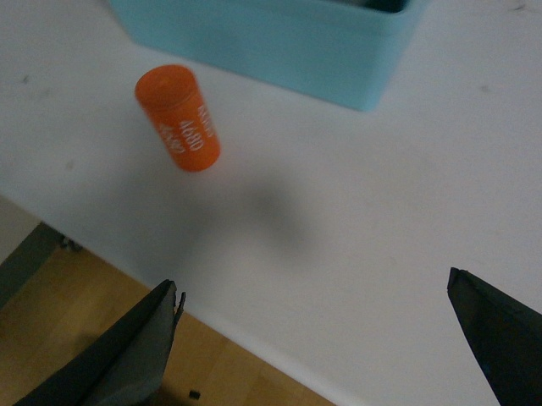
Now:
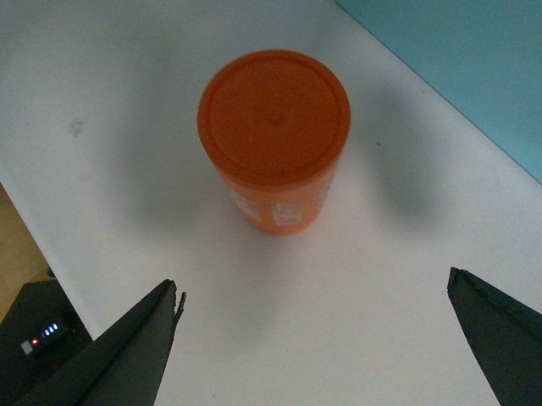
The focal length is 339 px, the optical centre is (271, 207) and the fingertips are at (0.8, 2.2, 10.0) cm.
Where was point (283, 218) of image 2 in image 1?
[191, 140]
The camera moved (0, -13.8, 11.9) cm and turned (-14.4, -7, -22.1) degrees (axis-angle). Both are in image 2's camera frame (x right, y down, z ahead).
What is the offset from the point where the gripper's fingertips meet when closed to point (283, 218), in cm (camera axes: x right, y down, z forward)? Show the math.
In image 1: (191, 140)
Lens distortion: small
Without the rotation = (191, 140) rotated by (14.4, 7, 22.1) degrees = (278, 29)
Parallax in y = 29 - 218 = -189 px
Pixels from centre = 29 - 207 = -178 px
Depth = (focal length · move down - pixels from centre · move ahead) / parallax = (339 · (-13.8) - (-178) · 11.9) / (-189) = (-4678.2 - (-2118.2)) / (-189) = -2560 / (-189) = 13.5 cm
Right of the camera = (x - centre x) · depth / focal length = (283 - 271) · 13.5 / 339 = 0.5 cm
Down from the camera = (y - centre y) · depth / focal length = (218 - 207) · 13.5 / 339 = 0.4 cm
From the fingertips = (right, down, depth) - fingertips = (0.5, 0.4, 13.5) - (0.8, 2.2, 10.0) = (-0.3, -1.8, 3.5) cm
Between the fingers? no
